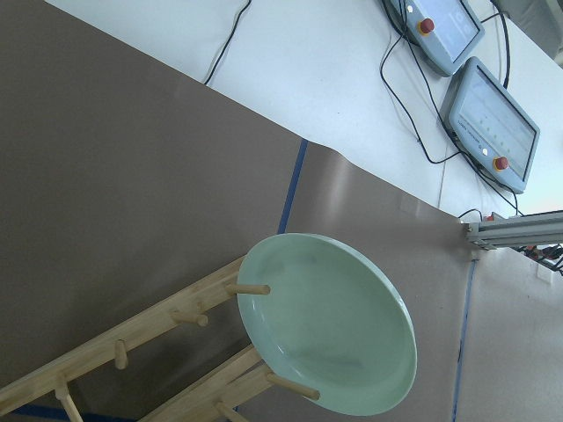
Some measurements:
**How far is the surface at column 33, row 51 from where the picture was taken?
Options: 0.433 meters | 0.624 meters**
0.433 meters

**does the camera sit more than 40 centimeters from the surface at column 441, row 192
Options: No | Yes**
Yes

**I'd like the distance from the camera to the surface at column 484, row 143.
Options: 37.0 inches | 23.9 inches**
37.0 inches

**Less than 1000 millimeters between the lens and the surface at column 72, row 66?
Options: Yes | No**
Yes

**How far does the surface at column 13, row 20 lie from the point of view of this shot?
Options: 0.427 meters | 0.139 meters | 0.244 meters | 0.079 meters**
0.427 meters

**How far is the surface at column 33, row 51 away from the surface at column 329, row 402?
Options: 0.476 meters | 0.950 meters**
0.476 meters

